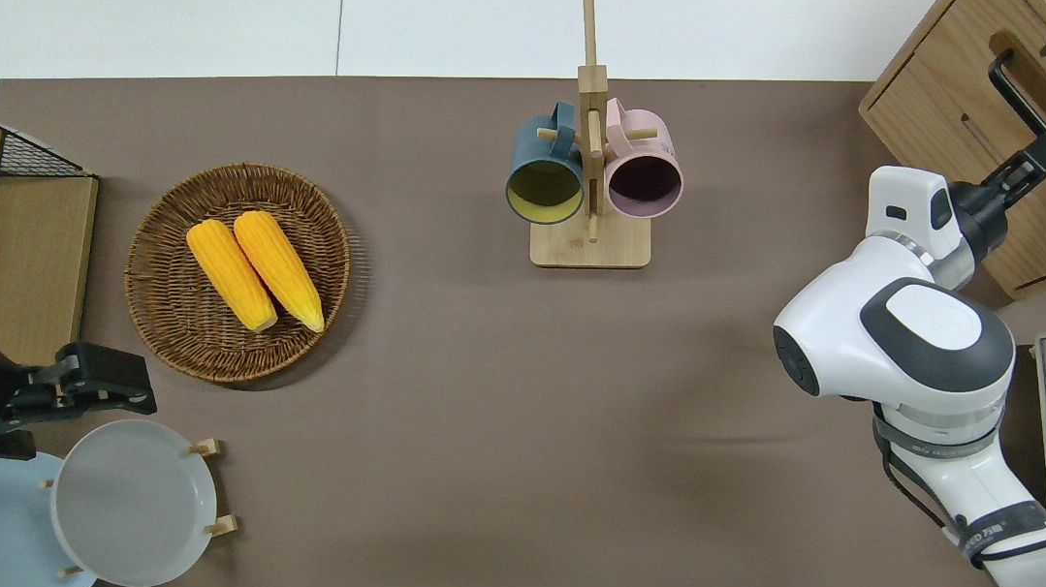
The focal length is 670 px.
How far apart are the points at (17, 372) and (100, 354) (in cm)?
4.3
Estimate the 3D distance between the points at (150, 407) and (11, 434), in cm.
9.3
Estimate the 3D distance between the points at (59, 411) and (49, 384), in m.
0.02
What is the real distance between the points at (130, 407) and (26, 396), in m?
0.08
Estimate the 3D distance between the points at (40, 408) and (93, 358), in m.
0.05
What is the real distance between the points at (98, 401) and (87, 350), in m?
0.05
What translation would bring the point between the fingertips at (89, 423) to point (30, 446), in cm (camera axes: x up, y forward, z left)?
-1.6, -0.8, 3.8
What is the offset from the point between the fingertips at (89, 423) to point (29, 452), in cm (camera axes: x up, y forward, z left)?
-2.0, -1.2, 3.6
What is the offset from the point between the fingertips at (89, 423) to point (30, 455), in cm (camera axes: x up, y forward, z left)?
-2.2, -1.2, 3.5
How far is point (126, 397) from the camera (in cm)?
48.0
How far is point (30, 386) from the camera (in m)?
0.42
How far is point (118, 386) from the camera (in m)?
0.46
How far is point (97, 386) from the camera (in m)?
0.44
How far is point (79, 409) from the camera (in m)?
0.46
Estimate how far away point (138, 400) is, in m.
0.50
